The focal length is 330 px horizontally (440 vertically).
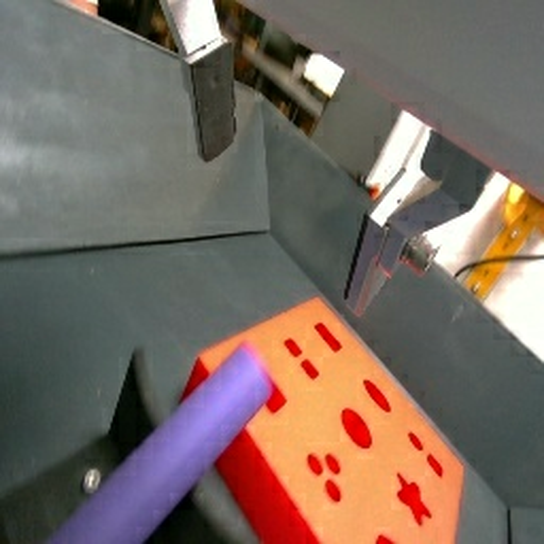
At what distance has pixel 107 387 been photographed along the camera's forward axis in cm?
27.7

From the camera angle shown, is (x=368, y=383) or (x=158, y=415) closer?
(x=158, y=415)

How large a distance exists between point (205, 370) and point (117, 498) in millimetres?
117

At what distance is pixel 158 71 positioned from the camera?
0.46 metres

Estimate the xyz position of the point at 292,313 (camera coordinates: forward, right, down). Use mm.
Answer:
(400, 32, 38)

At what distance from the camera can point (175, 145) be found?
0.47m

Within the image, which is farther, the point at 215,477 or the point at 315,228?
the point at 315,228

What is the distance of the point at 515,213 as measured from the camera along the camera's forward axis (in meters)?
0.49

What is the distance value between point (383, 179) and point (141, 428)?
1.783ft

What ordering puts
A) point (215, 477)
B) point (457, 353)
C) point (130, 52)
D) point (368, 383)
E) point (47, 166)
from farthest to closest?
point (457, 353)
point (130, 52)
point (368, 383)
point (47, 166)
point (215, 477)

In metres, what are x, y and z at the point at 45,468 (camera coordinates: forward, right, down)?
(0.218, -0.146, 0.098)

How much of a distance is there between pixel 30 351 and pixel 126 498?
15.7 centimetres

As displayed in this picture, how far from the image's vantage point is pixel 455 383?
498 mm

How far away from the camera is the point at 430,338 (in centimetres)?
51.8

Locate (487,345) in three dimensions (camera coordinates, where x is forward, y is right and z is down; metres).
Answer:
(0.483, 0.326, 0.081)

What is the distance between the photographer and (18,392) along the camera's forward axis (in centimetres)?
24.0

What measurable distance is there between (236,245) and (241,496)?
334 millimetres

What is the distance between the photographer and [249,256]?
1.806 ft

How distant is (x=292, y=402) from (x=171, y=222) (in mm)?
260

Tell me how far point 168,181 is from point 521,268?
54.8cm

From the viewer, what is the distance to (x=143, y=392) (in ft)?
0.71

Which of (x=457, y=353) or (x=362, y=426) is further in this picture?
(x=457, y=353)

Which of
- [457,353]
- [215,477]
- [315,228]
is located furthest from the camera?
[315,228]
